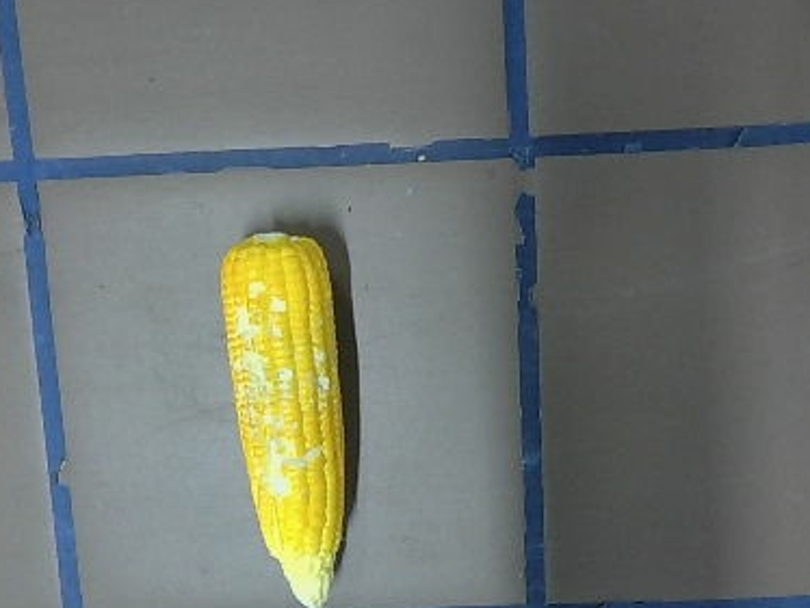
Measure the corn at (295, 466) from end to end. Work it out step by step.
Actual size ≈ 18.6 cm
Endpoints: (269, 235), (311, 607)
Apparent size = √((311 - 269)² + (607 - 235)²) = 374 px
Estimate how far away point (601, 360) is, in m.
0.496
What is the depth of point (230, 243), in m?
0.489
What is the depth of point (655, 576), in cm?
51.5
